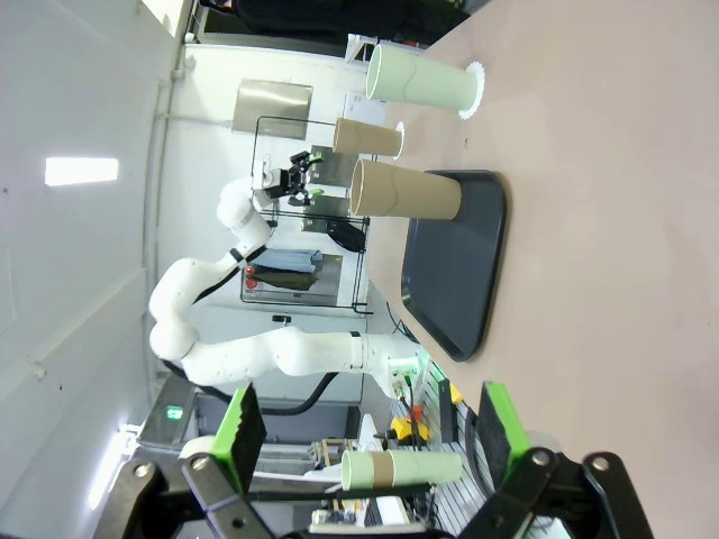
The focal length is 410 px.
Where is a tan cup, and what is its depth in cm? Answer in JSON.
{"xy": [385, 190], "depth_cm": 56.3}
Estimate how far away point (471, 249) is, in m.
0.553
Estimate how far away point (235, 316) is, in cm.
431.7
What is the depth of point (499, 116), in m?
0.496
